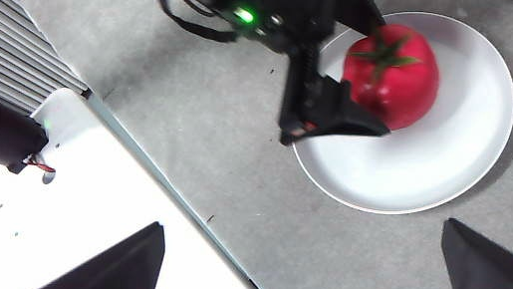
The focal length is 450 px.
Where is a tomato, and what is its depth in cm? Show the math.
Position in the image: (391, 79)
Edge pixels: (366, 38), (423, 114)
Span in pixels = √((423 − 366)² + (114 − 38)²) = 95 px
Physical span ≈ 7.6 cm
Depth = focal length × physical span / span in pixels = 450 × 7.6 / 95 = 36.0 cm
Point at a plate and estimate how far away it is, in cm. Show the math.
Position in the image: (446, 158)
Edge pixels: (356, 207), (480, 34)
Span in pixels = √((480 − 356)² + (207 − 34)²) = 213 px
Physical span ≈ 17.7 cm
Depth = focal length × physical span / span in pixels = 450 × 17.7 / 213 = 37.4 cm
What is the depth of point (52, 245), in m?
0.47
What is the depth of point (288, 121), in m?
0.29
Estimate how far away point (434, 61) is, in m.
0.35
